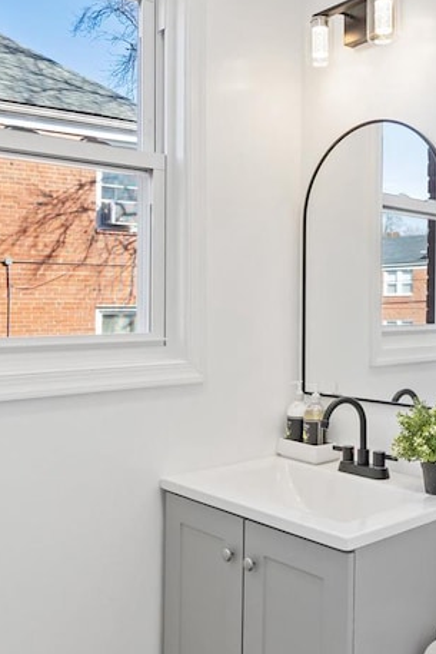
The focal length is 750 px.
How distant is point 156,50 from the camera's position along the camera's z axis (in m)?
2.18

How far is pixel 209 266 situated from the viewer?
2.15 metres

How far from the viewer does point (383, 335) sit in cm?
208

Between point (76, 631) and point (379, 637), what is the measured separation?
0.79m

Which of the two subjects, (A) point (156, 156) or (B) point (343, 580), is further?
(A) point (156, 156)

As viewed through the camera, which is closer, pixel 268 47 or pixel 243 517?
pixel 243 517

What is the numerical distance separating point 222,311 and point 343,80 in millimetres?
781

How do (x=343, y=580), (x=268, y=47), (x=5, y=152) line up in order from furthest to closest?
(x=268, y=47)
(x=5, y=152)
(x=343, y=580)

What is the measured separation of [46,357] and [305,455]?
79 cm

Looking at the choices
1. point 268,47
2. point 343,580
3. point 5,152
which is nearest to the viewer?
point 343,580

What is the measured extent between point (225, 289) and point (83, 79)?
69cm

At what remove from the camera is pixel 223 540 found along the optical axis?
1829 millimetres

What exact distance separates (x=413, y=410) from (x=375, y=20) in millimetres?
1066

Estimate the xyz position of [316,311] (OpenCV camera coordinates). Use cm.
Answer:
(31, -5, 229)

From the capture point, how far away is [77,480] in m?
1.90

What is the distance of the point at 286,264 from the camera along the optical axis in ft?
7.64

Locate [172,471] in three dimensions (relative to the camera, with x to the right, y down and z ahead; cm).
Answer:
(-12, 39, 207)

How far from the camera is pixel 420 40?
198cm

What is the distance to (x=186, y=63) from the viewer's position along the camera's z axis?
209cm

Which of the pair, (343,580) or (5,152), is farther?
(5,152)

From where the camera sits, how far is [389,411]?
2085 mm

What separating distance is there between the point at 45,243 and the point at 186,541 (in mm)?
856

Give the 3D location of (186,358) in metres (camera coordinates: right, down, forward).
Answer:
(-0.08, 0.09, 2.11)
